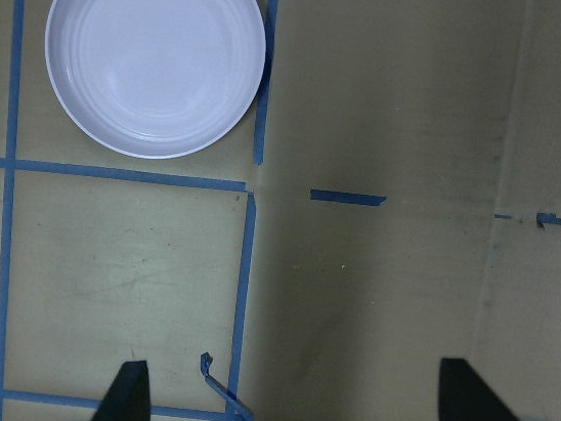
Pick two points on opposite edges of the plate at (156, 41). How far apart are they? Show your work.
Physical span ≈ 19.9 cm
Opposite edges: (45, 52), (264, 52)
Span in the image = 264 − 45 = 219 px
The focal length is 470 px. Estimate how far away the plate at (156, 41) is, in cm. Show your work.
Depth = focal length × physical span ÷ span in the image = 470 × 19.9 ÷ 219 = 42.7 cm
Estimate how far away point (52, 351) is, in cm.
48.5
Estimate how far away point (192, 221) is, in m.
0.470
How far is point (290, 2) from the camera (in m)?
0.447
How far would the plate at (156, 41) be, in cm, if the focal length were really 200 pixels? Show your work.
Depth = focal length × physical span ÷ span in the image = 200 × 19.9 ÷ 219 = 18.2 cm
